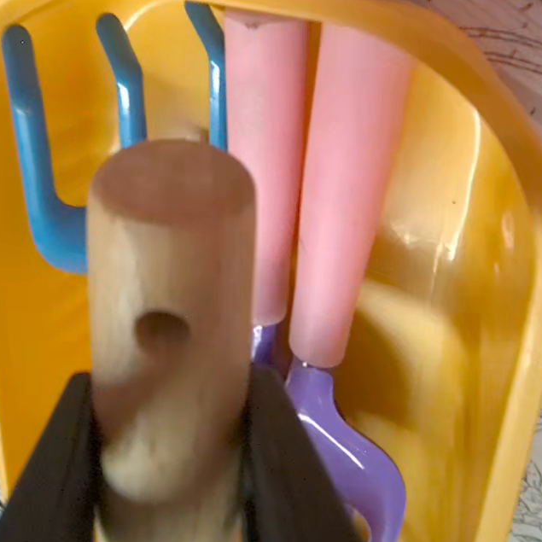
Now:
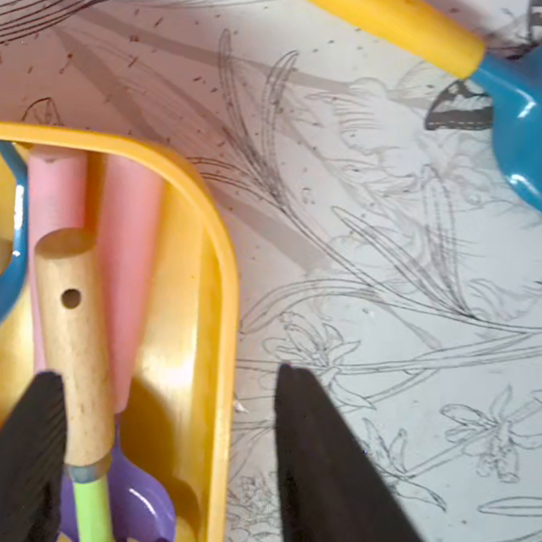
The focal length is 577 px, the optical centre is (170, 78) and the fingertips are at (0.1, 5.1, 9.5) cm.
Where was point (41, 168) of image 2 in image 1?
[241, 36]
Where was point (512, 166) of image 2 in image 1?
out of view
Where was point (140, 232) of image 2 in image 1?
[368, 132]
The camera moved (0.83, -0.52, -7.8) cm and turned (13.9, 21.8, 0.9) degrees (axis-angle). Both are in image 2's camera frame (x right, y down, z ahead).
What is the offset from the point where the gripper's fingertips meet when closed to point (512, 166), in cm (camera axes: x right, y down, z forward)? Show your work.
Same point in image 1: out of view, so can't triangulate
Depth ≈ 22.7 cm
Right of the camera ≈ 13.5 cm
Down from the camera ≈ 3.2 cm
From the fingertips = (right, down, depth) - fingertips = (13.5, 3.2, 22.7) - (0.1, 5.1, 9.5) = (13.4, -1.9, 13.2) cm
Would the fingertips close on that exact spot? no
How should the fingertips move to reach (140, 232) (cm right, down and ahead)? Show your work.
Same point in image 1: (368, 132)
Lens distortion: small, but non-square pixels can throw off triangulation
Depth ≈ 23.1 cm
Right of the camera ≈ -1.2 cm
Down from the camera ≈ 5.8 cm
From the fingertips = (right, down, depth) - fingertips = (-1.2, 5.8, 23.1) - (0.1, 5.1, 9.5) = (-1.3, 0.7, 13.6) cm
Would the fingertips close on that exact spot? no
